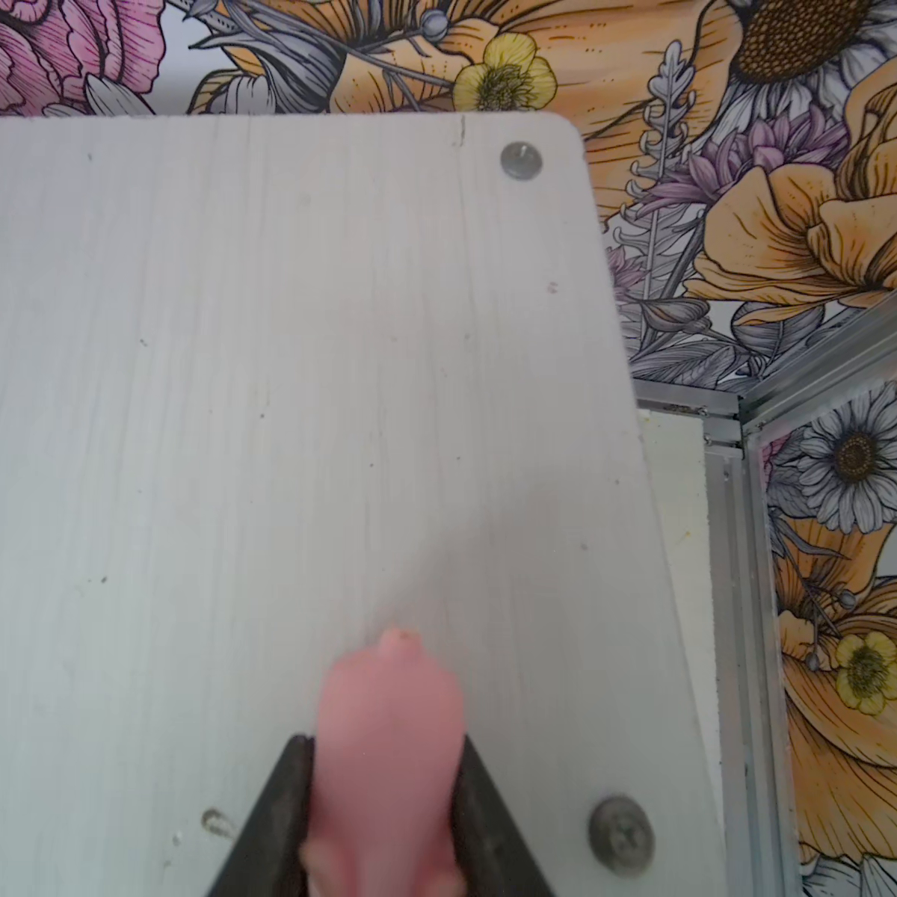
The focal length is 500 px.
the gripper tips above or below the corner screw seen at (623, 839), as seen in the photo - above
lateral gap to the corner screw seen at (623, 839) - right: 4.8 centimetres
